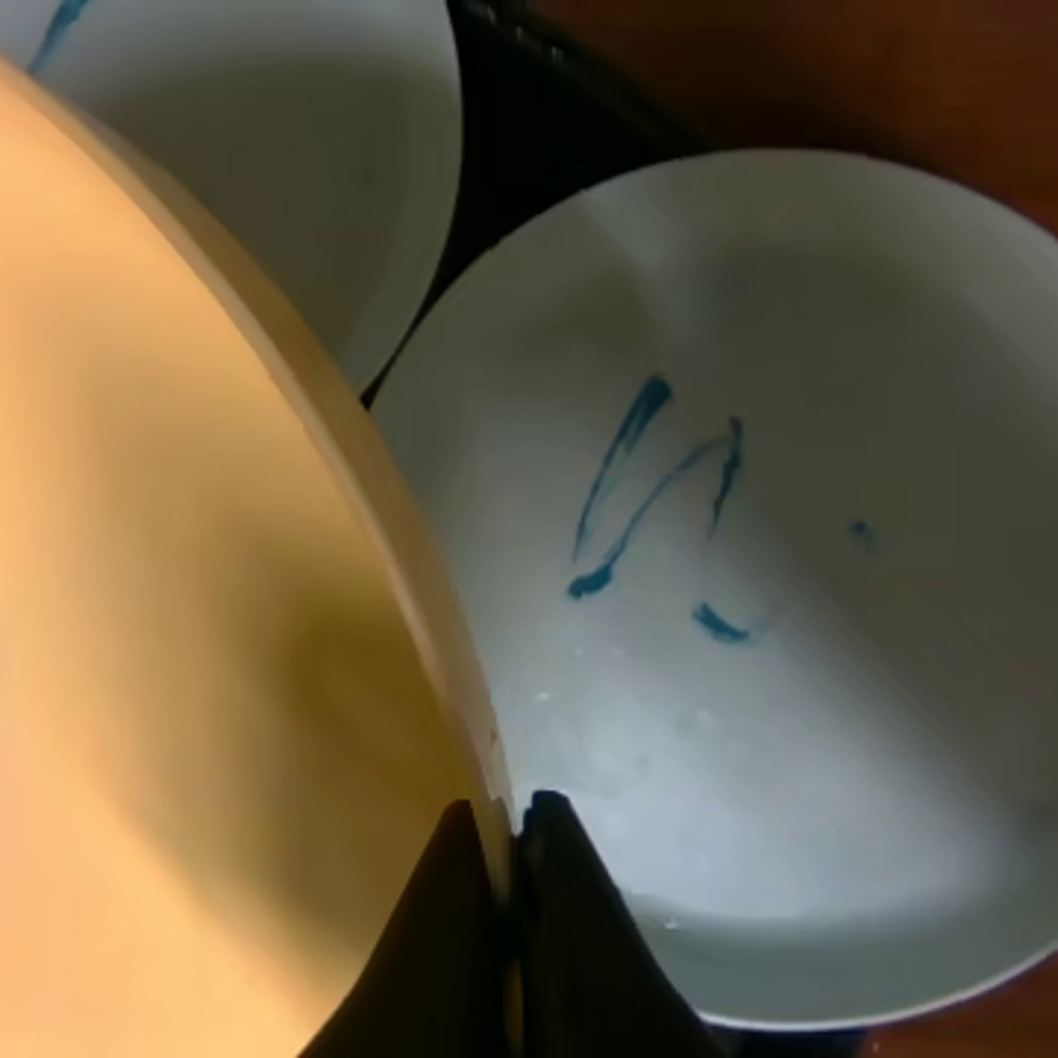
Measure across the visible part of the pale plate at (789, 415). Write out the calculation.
Real size ≈ 19.8 cm
Edge pixels: (695, 160), (995, 980)
Apparent size = √((995 - 695)² + (980 - 160)²) = 873 px
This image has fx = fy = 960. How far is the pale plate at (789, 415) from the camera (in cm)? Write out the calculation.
Distance = focal length · real size / apparent size = 960 · 19.8 / 873 = 21.8 cm
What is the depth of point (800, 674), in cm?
22.8
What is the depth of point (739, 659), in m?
0.23
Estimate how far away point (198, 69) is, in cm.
23.8
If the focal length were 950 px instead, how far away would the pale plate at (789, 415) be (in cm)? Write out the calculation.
Distance = focal length · real size / apparent size = 950 · 19.8 / 873 = 21.5 cm
